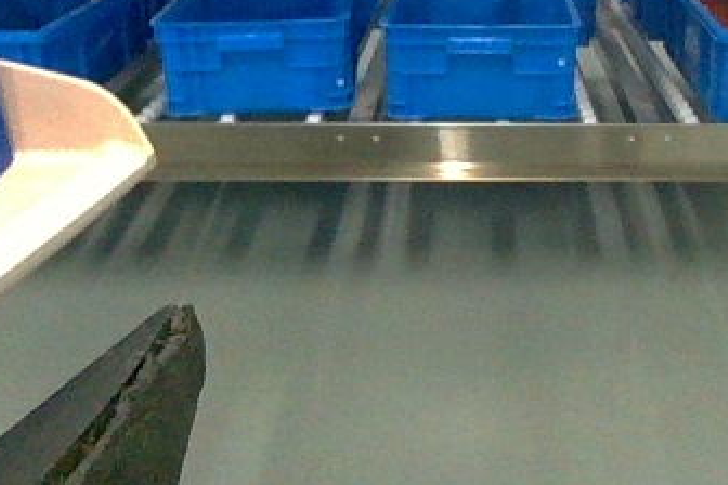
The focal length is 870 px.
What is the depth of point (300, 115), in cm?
151.1
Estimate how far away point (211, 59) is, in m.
1.446
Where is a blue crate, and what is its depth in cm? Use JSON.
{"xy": [479, 42], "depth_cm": 140.6}
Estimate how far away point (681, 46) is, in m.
1.658
